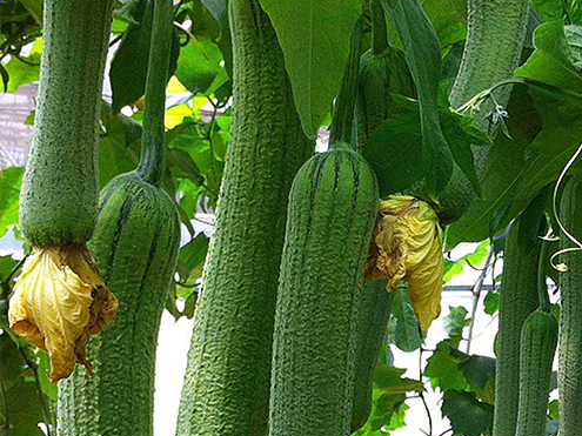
(1) I'm about to grab the withered yellow flower @ (x=61, y=304). How wide is it? Round it.
Solution: Around 5cm.
(2) How far from the camera would you say the green leaf @ (x=420, y=69) is? Round it.
Solution: Around 89cm.
